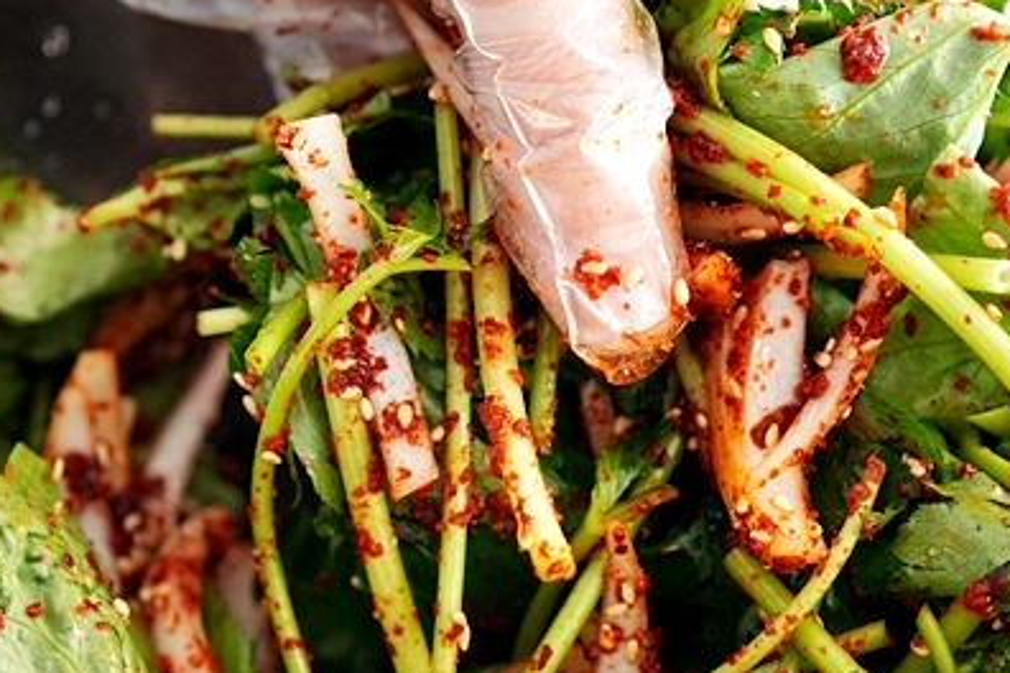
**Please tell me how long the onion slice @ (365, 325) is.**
Probably 0.044 m.

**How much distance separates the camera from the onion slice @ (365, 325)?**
0.263 m or so.

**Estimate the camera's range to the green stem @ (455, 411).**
I'd estimate 0.263 m.

